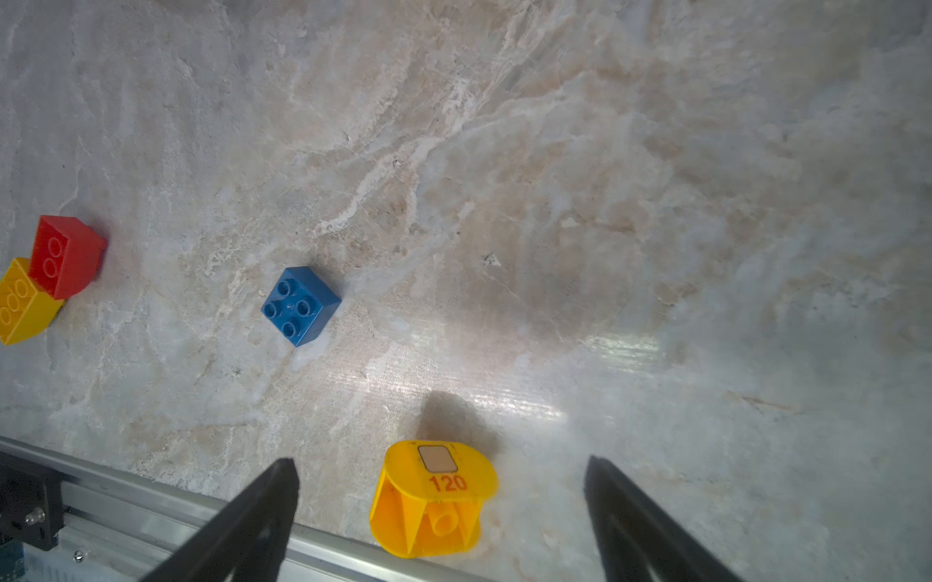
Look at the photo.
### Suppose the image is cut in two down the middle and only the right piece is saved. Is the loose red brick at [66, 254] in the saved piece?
no

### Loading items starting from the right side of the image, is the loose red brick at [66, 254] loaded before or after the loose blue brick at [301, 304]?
after

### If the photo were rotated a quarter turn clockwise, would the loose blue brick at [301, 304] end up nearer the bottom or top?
top

